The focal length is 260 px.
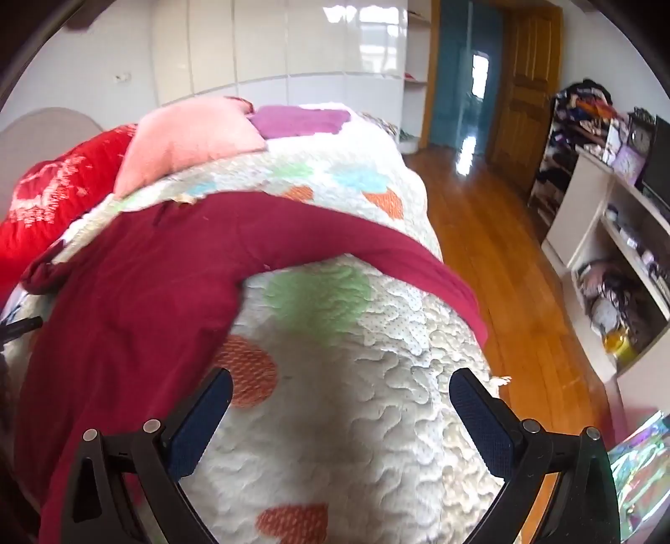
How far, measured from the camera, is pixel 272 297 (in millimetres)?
136

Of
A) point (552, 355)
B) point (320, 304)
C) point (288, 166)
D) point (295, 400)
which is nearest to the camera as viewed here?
point (295, 400)

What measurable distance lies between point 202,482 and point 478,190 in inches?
52.98

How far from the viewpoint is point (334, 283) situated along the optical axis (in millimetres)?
141

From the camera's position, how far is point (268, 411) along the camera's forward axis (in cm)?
10.6

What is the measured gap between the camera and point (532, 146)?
3.957ft

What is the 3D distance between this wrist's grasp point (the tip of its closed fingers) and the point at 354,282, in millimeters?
47

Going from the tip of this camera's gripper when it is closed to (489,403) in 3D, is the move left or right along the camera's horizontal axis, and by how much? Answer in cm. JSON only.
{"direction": "right", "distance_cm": 5.4}

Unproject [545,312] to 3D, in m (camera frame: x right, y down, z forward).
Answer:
(0.703, 0.052, 0.658)

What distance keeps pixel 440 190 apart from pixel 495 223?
0.285 metres

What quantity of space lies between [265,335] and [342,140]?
0.213m

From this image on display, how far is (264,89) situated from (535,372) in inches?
38.00

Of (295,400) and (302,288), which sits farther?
(302,288)

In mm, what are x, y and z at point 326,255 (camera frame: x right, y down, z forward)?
(-6, -24, 149)

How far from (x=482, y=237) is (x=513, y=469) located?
3.215 feet

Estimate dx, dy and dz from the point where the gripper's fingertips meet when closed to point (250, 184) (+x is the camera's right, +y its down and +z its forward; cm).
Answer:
(-7.0, -12.7, 5.7)

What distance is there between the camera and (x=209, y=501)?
7.6 cm

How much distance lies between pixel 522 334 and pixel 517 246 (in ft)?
1.297

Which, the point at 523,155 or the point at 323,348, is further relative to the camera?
the point at 523,155

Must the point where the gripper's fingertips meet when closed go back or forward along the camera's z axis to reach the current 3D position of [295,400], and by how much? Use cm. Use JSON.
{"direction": "back", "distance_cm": 2.0}

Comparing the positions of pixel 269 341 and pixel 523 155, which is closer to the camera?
pixel 269 341

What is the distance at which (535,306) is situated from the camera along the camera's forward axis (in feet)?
2.210

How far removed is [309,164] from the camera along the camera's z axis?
197 mm

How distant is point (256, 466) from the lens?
93 millimetres

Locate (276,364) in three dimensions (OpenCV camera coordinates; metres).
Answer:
(-0.028, 0.032, 0.118)

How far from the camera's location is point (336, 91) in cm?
37.0

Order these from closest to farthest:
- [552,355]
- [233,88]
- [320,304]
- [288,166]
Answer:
[320,304] < [288,166] < [233,88] < [552,355]
